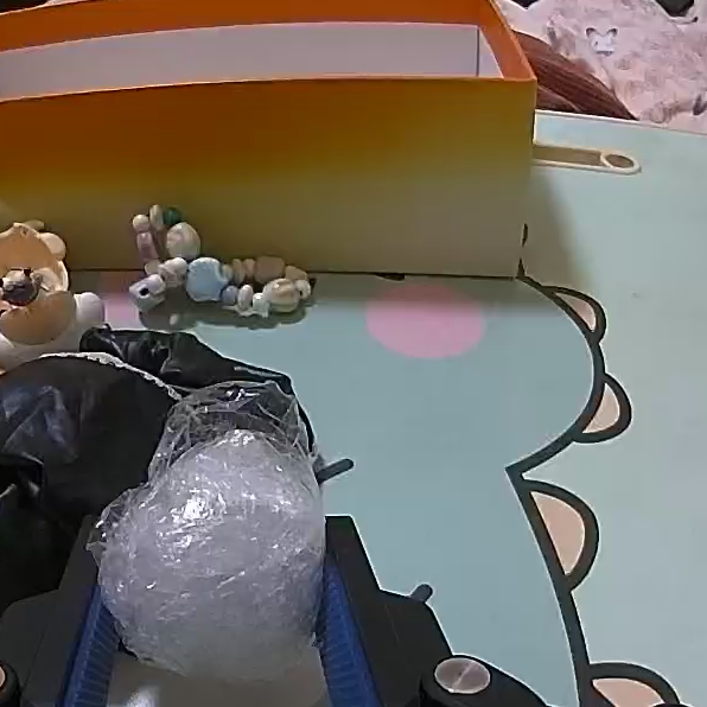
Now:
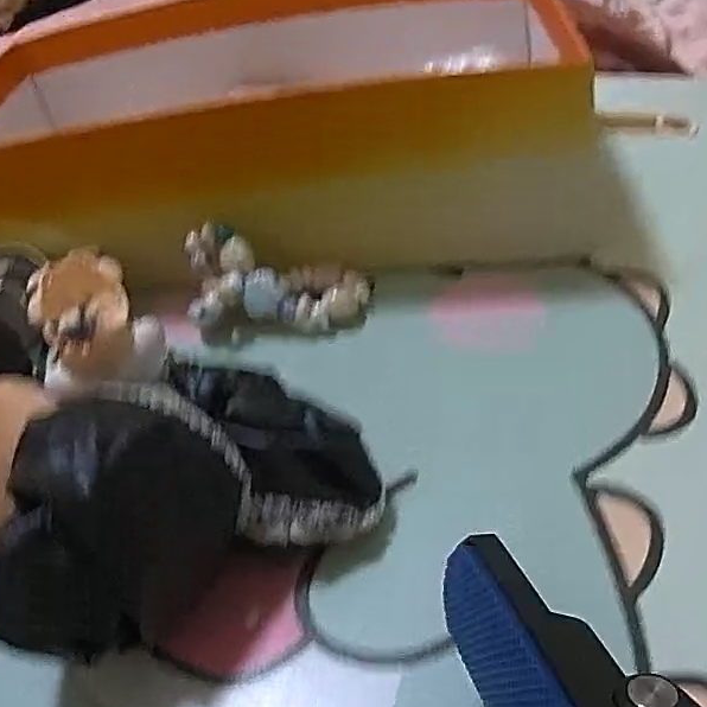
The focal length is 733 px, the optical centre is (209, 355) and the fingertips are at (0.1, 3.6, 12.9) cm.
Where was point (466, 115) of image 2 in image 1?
[416, 124]
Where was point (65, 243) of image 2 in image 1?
[8, 217]
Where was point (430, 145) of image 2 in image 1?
[378, 150]
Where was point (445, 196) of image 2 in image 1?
[388, 205]
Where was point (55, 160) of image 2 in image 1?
[4, 131]
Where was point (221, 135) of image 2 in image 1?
[171, 123]
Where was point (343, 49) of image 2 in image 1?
[295, 56]
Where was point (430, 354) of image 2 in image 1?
[368, 349]
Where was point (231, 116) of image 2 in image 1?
[184, 99]
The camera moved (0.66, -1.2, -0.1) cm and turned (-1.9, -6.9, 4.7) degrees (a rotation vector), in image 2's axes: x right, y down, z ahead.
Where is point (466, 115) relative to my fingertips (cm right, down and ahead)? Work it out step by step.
In image 1: (416, 124)
Lens distortion: noticeable, but triangulation still works here
Without the rotation = (416, 124) rotated by (1.9, 6.9, -4.7) degrees = (496, 66)
Parallax in y = 66 - 115 = -49 px
Pixels from centre = 66 - 355 = -289 px
Depth = (focal length * move down - pixels from centre * move ahead) / parallax = (733 * (-1.2) - (-289) * (-0.1)) / (-49) = (-879.6 - 28.9) / (-49) = -908.5 / (-49) = 18.5 cm
Right of the camera ~ 7.1 cm
Down from the camera ~ -6.6 cm
From the fingertips = (right, down, depth) - fingertips = (7.1, -6.6, 18.5) - (0.1, 3.6, 12.9) = (7.0, -10.2, 5.6) cm
Between the fingers? no
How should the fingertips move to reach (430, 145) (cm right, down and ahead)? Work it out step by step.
In image 1: (378, 150)
Lens distortion: noticeable, but triangulation still works here
Without the rotation = (378, 150) rotated by (1.9, 6.9, -4.7) degrees = (457, 98)
Parallax in y = 98 - 145 = -47 px
Pixels from centre = 98 - 355 = -257 px
Depth = (focal length * move down - pixels from centre * move ahead) / parallax = (733 * (-1.2) - (-257) * (-0.1)) / (-47) = (-879.6 - 25.7) / (-47) = -905.3 / (-47) = 19.3 cm
Right of the camera ~ 6.2 cm
Down from the camera ~ -5.9 cm
From the fingertips = (right, down, depth) - fingertips = (6.2, -5.9, 19.3) - (0.1, 3.6, 12.9) = (6.1, -9.5, 6.4) cm
Between the fingers? no
